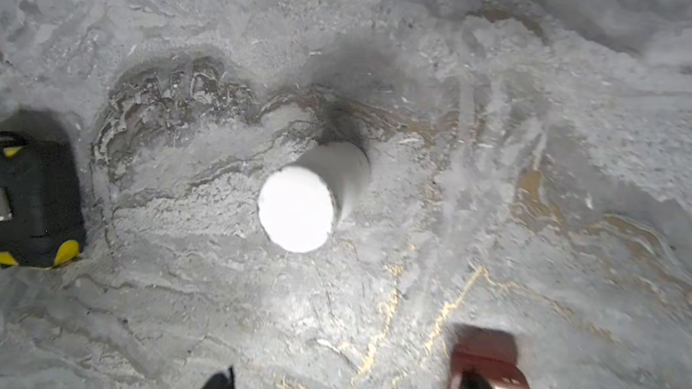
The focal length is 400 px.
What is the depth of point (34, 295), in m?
0.283
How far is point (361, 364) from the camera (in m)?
0.237
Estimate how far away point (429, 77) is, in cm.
20.4
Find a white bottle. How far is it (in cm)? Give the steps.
Position in the image: (312, 193)
Edge pixels: (283, 167), (343, 218)
Apparent size = sqrt((343 - 283)^2 + (218 - 167)^2) = 79 px
Physical size: about 2.9 cm
Depth = focal length * physical size / apparent size = 400 * 2.9 / 79 = 14.7 cm
